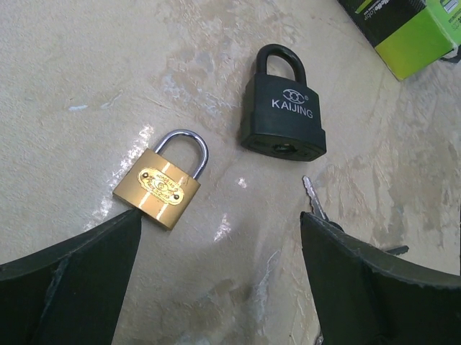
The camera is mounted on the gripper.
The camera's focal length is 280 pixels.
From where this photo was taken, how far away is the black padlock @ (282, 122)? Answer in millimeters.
174 mm, roughly.
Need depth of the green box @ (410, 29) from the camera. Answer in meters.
Close to 0.250 m.
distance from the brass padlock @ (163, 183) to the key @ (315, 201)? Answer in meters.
~0.108 m
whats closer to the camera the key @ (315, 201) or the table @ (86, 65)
It's the table.
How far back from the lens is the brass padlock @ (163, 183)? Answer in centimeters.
It's roughly 15.2 cm from the lens.
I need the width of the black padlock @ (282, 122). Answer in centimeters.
Around 5.3 cm, I'd say.
